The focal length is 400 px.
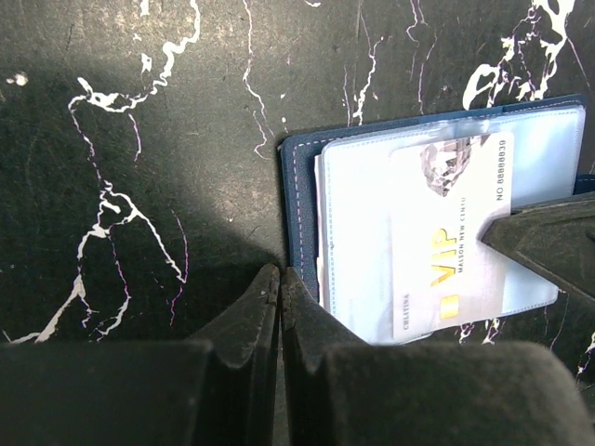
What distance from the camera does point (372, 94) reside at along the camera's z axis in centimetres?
14.7

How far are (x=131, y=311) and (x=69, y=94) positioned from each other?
2.72 inches

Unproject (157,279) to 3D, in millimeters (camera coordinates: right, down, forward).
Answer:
(-46, 19, 132)

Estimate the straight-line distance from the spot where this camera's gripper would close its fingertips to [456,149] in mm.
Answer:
85

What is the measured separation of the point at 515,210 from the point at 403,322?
0.07m

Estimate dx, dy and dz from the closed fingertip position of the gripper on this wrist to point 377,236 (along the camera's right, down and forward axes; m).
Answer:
(0.038, -0.014, 0.006)

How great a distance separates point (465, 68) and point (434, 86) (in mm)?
16

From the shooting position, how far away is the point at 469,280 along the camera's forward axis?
179mm

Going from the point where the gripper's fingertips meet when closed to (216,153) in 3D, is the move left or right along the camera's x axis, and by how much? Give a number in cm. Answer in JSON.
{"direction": "left", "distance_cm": 1.9}

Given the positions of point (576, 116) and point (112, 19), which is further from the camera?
point (576, 116)

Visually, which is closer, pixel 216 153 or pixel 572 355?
pixel 216 153

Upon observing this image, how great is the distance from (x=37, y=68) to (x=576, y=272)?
0.650 ft

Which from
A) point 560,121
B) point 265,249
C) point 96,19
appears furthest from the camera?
point 560,121

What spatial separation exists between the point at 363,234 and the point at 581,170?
14.4 cm

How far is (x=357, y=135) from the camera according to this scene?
0.15 m

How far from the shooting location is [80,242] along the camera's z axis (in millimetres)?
118

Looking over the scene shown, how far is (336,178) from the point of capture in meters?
0.14

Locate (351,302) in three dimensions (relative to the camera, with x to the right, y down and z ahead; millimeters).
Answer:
(21, 31, 158)

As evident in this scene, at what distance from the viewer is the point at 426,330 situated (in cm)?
18.1

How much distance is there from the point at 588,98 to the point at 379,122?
12.4 centimetres

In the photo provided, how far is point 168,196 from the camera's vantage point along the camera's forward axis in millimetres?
126

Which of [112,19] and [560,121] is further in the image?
[560,121]

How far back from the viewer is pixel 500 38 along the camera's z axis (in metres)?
0.17

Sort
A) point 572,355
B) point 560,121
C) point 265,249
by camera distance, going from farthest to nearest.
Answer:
point 572,355 > point 560,121 > point 265,249

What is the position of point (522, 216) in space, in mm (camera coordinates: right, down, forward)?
(91, -2, 164)

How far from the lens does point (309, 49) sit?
132 mm

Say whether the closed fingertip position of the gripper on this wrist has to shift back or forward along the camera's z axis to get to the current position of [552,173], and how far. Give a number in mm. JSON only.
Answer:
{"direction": "forward", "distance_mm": 34}
